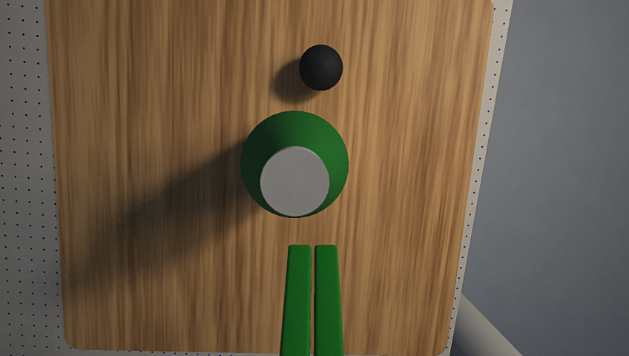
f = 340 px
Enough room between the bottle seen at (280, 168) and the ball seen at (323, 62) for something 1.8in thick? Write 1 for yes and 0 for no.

0

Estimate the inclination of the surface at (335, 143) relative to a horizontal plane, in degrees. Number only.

63

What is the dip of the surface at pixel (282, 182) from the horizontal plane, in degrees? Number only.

0

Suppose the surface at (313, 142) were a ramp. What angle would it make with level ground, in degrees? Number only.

63

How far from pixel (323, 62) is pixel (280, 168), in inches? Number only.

6.6

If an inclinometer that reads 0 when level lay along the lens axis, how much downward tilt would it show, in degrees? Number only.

80

